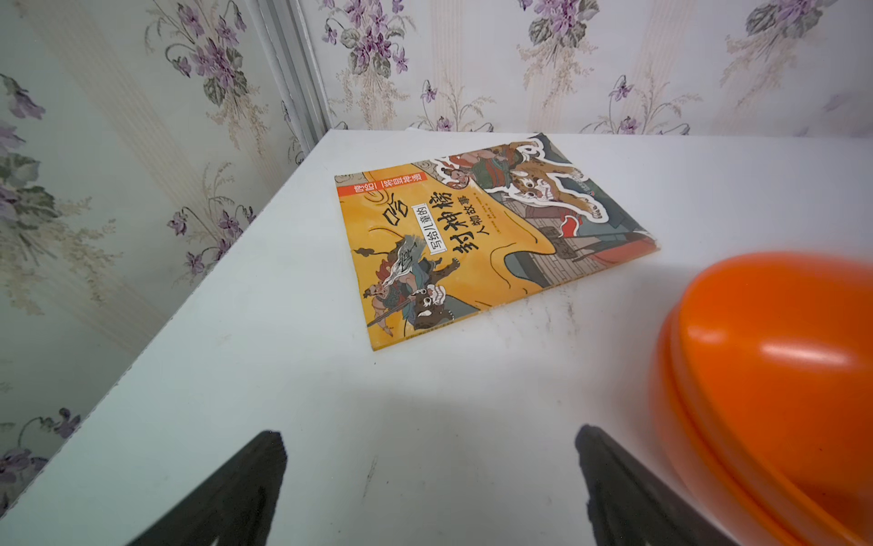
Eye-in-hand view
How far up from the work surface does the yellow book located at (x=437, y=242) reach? 0.024 m
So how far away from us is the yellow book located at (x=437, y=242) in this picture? 0.253 m
